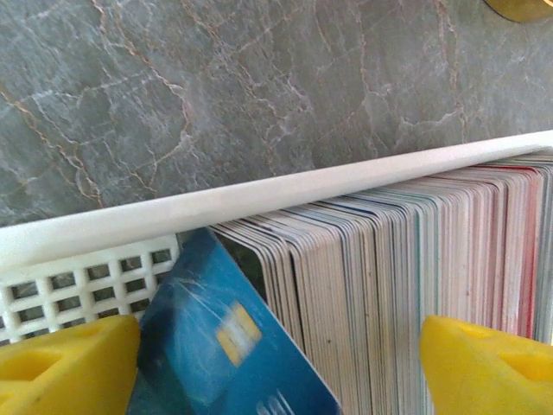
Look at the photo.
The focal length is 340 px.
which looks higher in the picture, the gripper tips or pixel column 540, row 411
the gripper tips
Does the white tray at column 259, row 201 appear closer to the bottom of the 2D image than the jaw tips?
no
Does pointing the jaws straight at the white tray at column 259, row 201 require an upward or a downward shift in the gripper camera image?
up
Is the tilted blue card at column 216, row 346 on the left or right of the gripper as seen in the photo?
left
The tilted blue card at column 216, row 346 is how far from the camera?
3 inches
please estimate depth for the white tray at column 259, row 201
3 inches
